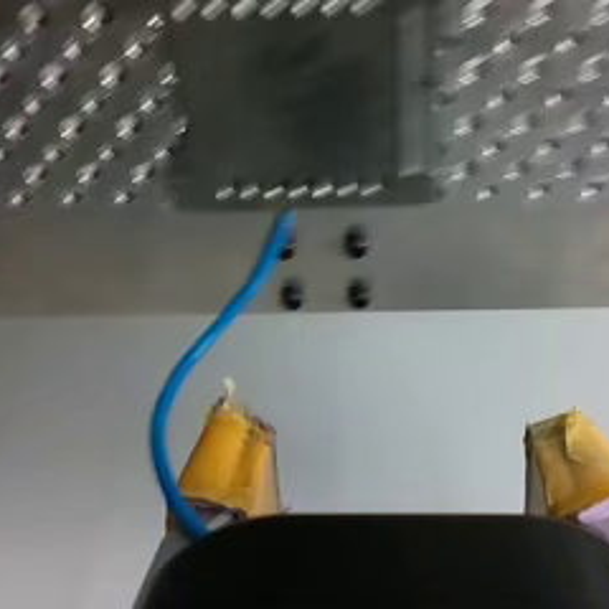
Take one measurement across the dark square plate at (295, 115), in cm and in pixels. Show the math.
Physical size ≈ 8.6 cm
Edges: (181, 109), (427, 101)
Apparent size = √((427 − 181)² + (109 − 101)²) = 246 px
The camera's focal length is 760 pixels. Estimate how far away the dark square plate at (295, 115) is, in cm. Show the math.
Depth = focal length × physical size / apparent size = 760 × 8.6 / 246 = 26.6 cm
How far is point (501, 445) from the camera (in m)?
0.434
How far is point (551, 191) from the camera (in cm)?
29.6
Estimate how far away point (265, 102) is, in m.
0.266
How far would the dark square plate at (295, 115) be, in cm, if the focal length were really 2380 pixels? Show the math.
Depth = focal length × physical size / apparent size = 2380 × 8.6 / 246 = 83.2 cm
